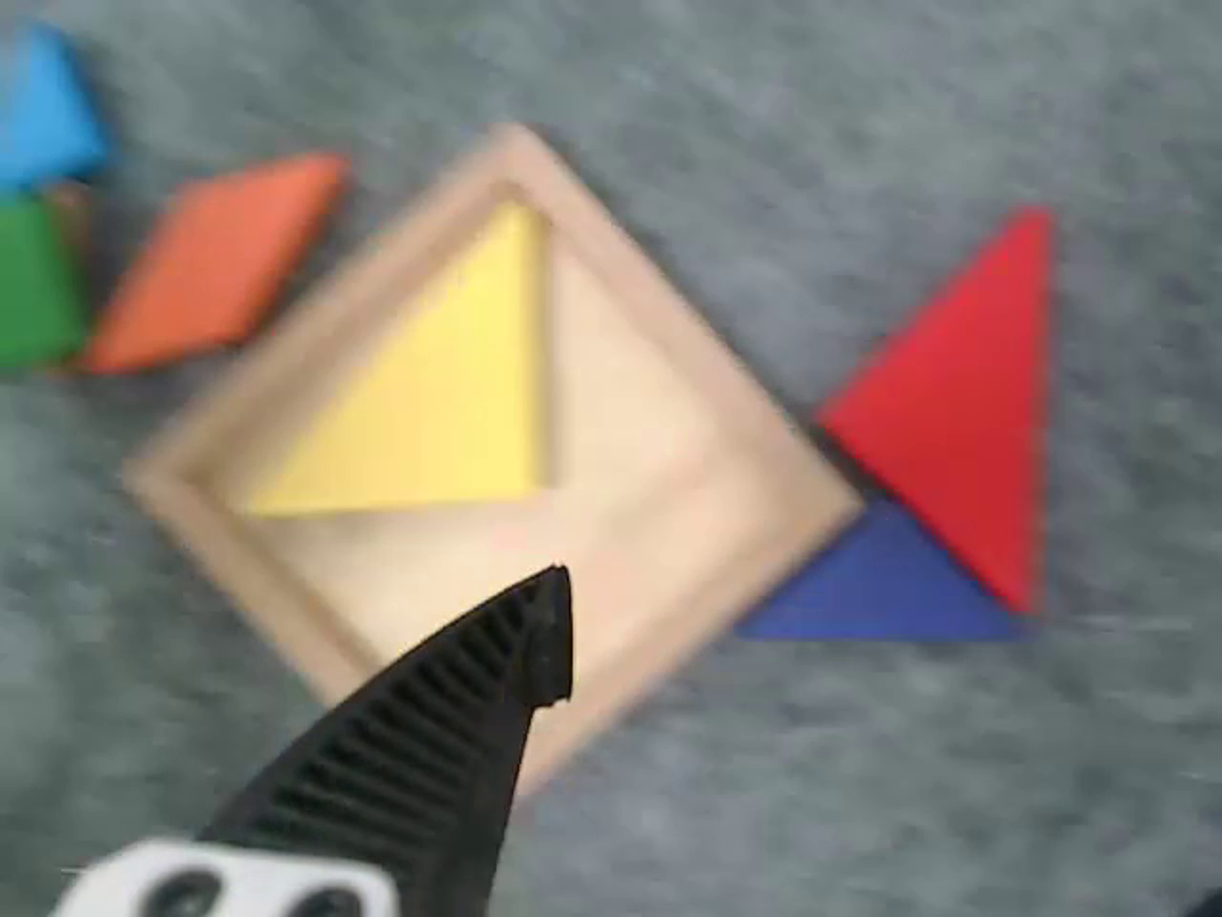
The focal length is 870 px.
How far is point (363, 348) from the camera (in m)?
0.221
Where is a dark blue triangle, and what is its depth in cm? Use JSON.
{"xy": [879, 583], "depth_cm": 20.8}
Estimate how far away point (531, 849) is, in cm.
22.6
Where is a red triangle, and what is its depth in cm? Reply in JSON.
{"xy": [955, 409], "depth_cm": 20.7}
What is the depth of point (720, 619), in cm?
21.3
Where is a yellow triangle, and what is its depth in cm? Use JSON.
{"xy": [442, 392], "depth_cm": 21.8}
